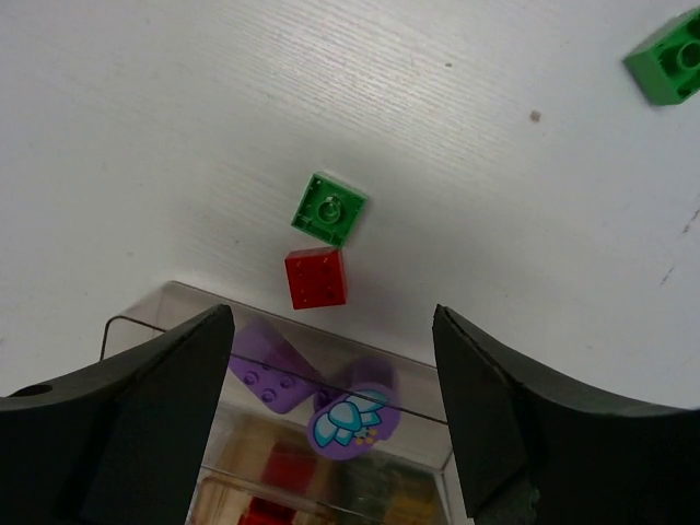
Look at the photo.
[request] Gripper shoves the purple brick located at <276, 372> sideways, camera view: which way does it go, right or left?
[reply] Left
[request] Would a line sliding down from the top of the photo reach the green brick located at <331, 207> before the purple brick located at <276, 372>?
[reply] Yes
